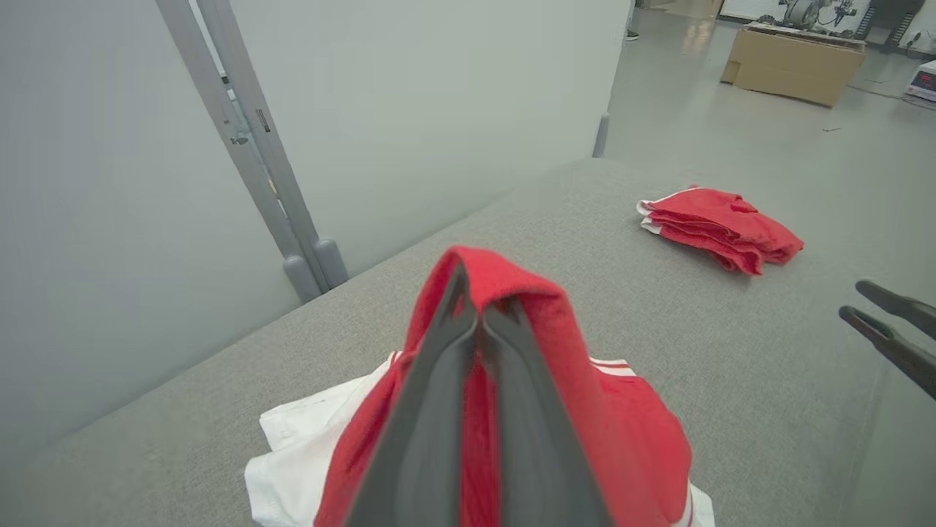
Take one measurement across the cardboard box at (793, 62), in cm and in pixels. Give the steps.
True span ≈ 29.1 cm
Endpoints: (786, 97), (799, 38)
Apparent span = √((799 - 786)² + (97 - 38)²) = 60 px
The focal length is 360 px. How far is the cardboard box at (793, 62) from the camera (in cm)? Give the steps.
Depth = focal length × true span / apparent span = 360 × 29.1 / 60 = 174.6 cm
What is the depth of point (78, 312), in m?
0.491
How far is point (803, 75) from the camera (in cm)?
180.2
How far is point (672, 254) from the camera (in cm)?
46.5
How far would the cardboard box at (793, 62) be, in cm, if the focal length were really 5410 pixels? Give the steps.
Depth = focal length × true span / apparent span = 5410 × 29.1 / 60 = 2623.8 cm
